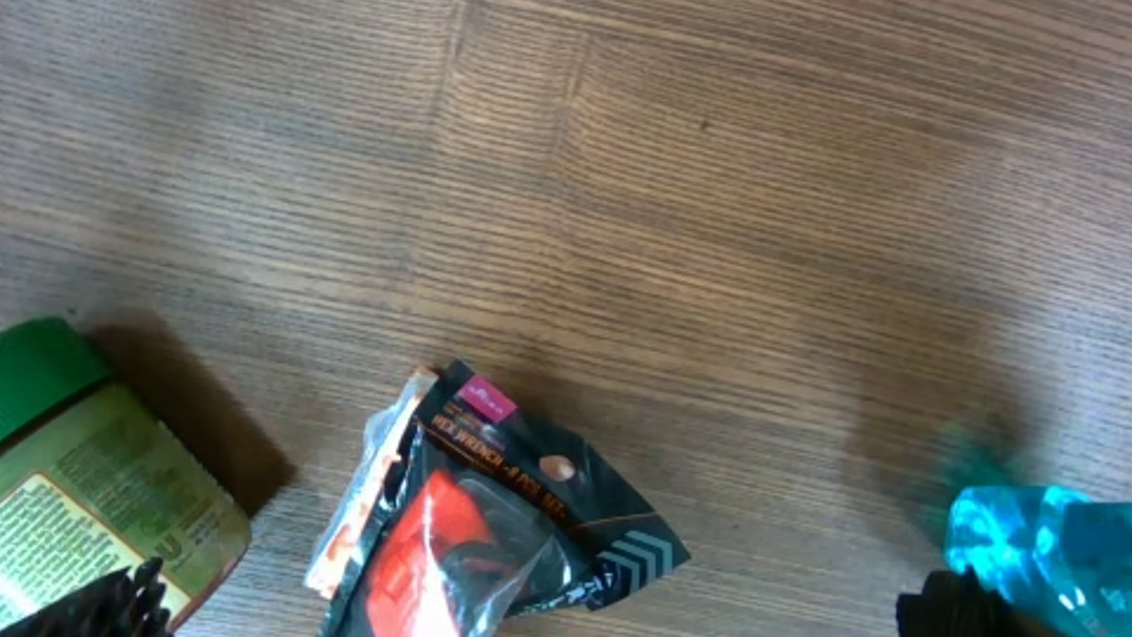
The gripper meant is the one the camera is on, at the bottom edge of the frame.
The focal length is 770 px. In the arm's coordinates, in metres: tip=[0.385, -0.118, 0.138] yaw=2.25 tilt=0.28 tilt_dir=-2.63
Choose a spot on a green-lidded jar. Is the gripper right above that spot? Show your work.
Green-lidded jar: at (24, 484)
Where the gripper would land: (508, 406)
Offset right in the image: about -0.114 m
Offset up in the image: about -0.014 m
Image right, in the arm's axes = (cos(yaw), sin(yaw)) = (cos(2.25), sin(2.25)) = (-0.628, 0.778)
Image up, in the arm's axes = (-sin(yaw), cos(yaw)) = (-0.778, -0.628)
Move = offset right * image right + offset up * image up = -0.114 * (-0.628, 0.778) + (-0.014) * (-0.778, -0.628) = (0.082, -0.080) m
Target = tip + move = (0.385, -0.118) + (0.082, -0.080) = (0.467, -0.198) m
Length of the move = sqrt(0.082^2 + (-0.080)^2) = 0.115 m
Lined up (within 0.02 m)? 0.115 >= 0.02, so no
